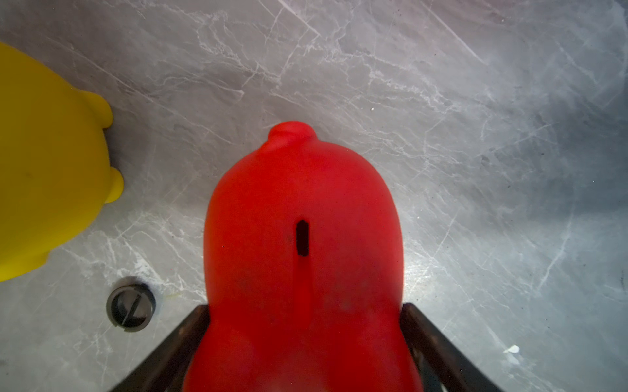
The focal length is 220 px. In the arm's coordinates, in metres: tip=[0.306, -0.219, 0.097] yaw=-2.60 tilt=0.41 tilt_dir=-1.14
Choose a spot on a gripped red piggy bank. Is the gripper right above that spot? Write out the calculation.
Gripped red piggy bank: pixel (306, 210)
Spot straight below the gripper: (302, 253)
Gap right in the image: about 0.000 m
Gap up in the image: about 0.046 m
Image right, in the arm's axes = (cos(yaw), sin(yaw)) = (cos(-2.60), sin(-2.60)) = (-0.857, -0.516)
Image up, in the arm's axes = (-sin(yaw), cos(yaw)) = (0.516, -0.857)
Move = gap right * image right + gap up * image up = 0.000 * (-0.857, -0.516) + 0.046 * (0.516, -0.857) = (0.024, -0.039) m
New position = tip + move = (0.306, -0.219) + (0.024, -0.039) = (0.330, -0.258) m
Distance to move = sqrt(0.024^2 + (-0.039)^2) = 0.046 m
Lined up (within 0.02 m)? 0.046 >= 0.02, so no
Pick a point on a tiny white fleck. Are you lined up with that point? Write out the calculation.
Tiny white fleck: pixel (511, 350)
Spot straight below the gripper: (302, 253)
Gap right in the image: about 0.181 m
Gap up in the image: about -0.082 m
Image right, in the arm's axes = (cos(yaw), sin(yaw)) = (cos(-2.60), sin(-2.60)) = (-0.857, -0.516)
Image up, in the arm's axes = (-sin(yaw), cos(yaw)) = (0.516, -0.857)
Move = gap right * image right + gap up * image up = 0.181 * (-0.857, -0.516) + (-0.082) * (0.516, -0.857) = (-0.197, -0.023) m
New position = tip + move = (0.306, -0.219) + (-0.197, -0.023) = (0.109, -0.242) m
Distance to move = sqrt((-0.197)^2 + (-0.023)^2) = 0.198 m
Lined up (within 0.02 m)? 0.198 >= 0.02, so no
